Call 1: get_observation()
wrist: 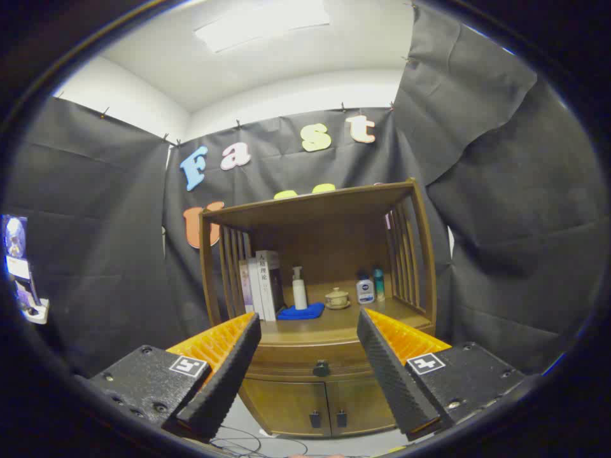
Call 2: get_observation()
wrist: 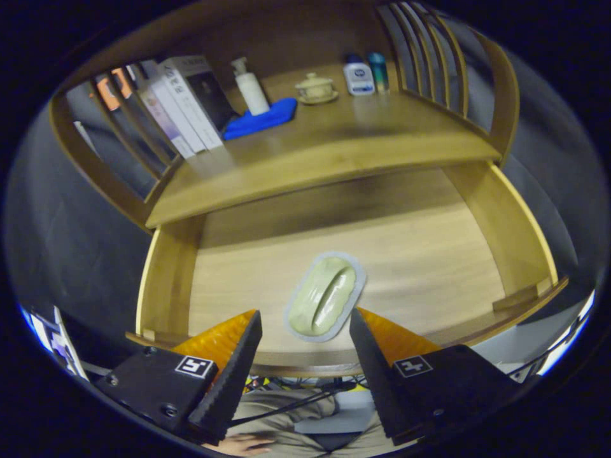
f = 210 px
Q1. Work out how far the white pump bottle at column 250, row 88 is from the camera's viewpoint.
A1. The white pump bottle at column 250, row 88 sits about 13.0 in away.

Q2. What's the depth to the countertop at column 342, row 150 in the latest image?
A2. Estimated at 9.1 in.

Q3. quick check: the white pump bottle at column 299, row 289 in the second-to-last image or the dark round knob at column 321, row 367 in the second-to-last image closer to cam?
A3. The dark round knob is closer.

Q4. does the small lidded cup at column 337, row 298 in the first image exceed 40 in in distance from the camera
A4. no

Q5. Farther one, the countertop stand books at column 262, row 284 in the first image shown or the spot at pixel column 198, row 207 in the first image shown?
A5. It would be the spot at pixel column 198, row 207 in the first image shown.

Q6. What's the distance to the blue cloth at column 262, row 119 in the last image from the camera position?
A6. It's roughly 13.2 in from the lens.

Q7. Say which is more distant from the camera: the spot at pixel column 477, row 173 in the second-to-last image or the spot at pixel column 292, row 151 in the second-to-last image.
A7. Probably the spot at pixel column 292, row 151 in the second-to-last image.

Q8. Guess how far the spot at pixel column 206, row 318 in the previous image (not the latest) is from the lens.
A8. Maybe 41.4 in.

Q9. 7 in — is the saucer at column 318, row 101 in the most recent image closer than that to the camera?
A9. no

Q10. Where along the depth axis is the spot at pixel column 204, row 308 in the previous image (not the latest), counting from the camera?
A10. About 41.9 in.

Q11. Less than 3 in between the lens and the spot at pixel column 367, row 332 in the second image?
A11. no

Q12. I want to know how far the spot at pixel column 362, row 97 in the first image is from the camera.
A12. 60.6 in, roughly.

